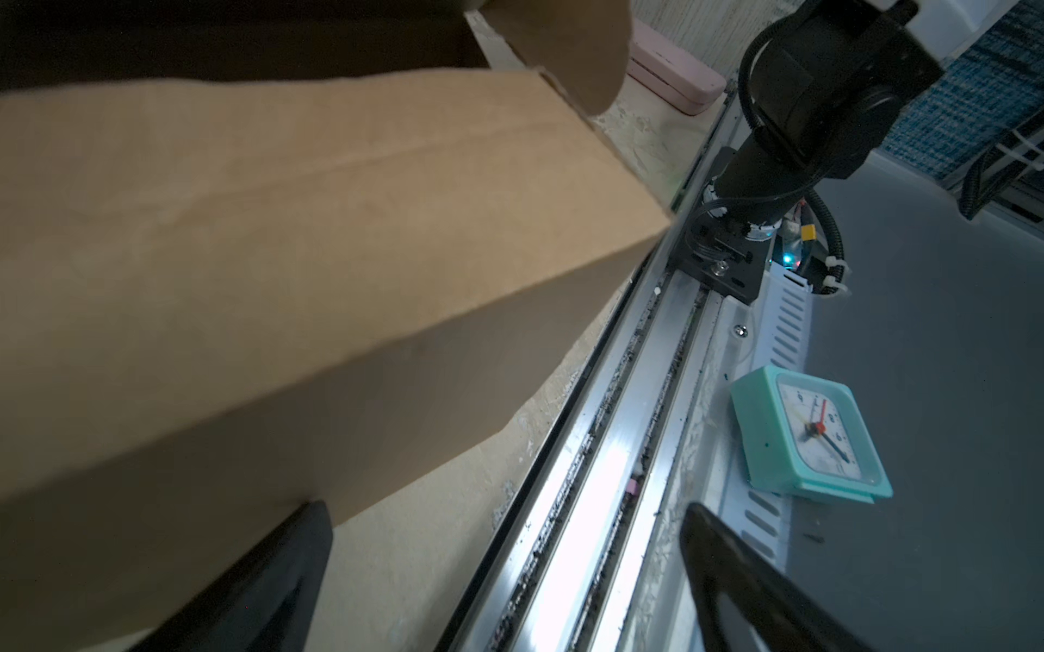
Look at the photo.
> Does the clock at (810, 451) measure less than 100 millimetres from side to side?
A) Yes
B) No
A
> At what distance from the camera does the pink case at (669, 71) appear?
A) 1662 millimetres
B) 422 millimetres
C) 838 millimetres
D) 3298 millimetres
B
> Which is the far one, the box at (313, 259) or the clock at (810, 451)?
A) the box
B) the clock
B
